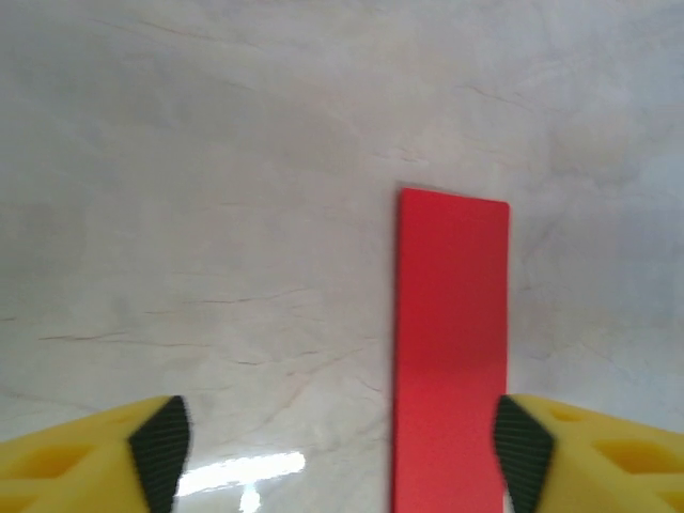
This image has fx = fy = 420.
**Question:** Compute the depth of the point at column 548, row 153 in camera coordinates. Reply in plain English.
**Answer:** The scene depth at the point at column 548, row 153 is 10.7 inches.

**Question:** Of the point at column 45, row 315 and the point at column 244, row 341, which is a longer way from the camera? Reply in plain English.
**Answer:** Between the point at column 244, row 341 and the point at column 45, row 315, the one that lies farther from the camera is the point at column 244, row 341.

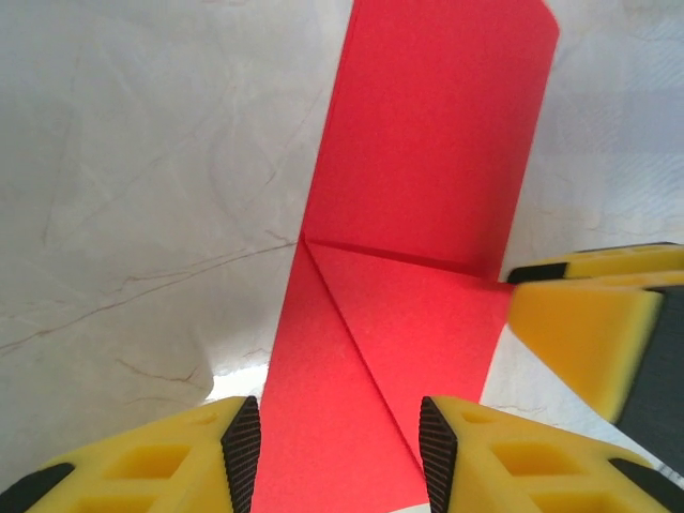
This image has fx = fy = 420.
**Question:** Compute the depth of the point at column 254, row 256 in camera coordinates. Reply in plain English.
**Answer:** The scene depth at the point at column 254, row 256 is 3.9 inches.

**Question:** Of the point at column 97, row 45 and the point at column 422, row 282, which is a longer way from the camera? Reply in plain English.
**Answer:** Between the point at column 422, row 282 and the point at column 97, row 45, the one that lies farther from the camera is the point at column 422, row 282.

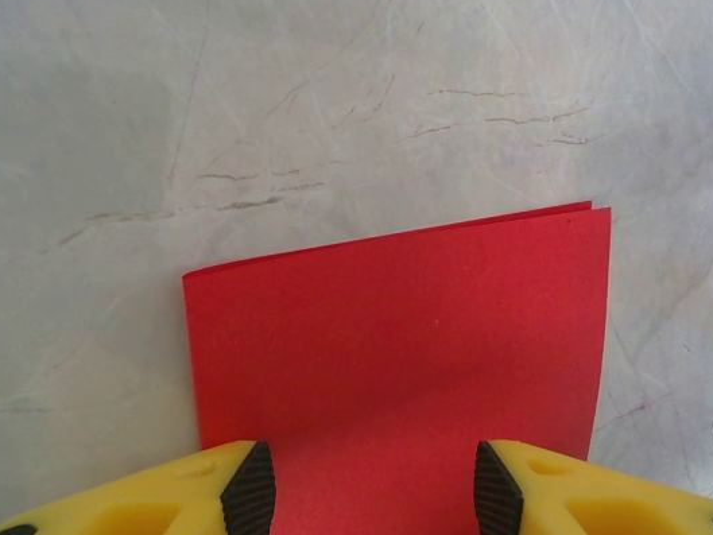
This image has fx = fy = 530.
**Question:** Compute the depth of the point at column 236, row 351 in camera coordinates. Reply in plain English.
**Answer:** The scene depth at the point at column 236, row 351 is 3.4 inches.

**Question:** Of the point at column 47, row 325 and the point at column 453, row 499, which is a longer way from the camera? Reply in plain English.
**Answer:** Between the point at column 453, row 499 and the point at column 47, row 325, the one that lies farther from the camera is the point at column 453, row 499.

